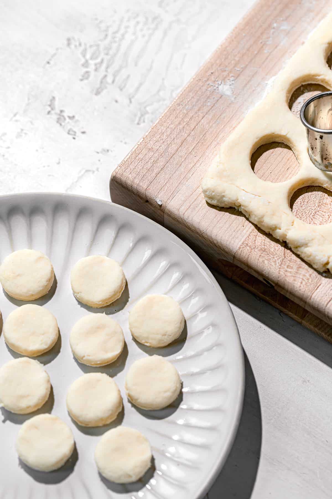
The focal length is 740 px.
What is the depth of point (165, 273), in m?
0.58
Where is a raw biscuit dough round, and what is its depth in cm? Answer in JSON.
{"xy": [44, 442], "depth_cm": 50.8}
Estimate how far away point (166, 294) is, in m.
0.58
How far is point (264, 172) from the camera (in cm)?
61.2
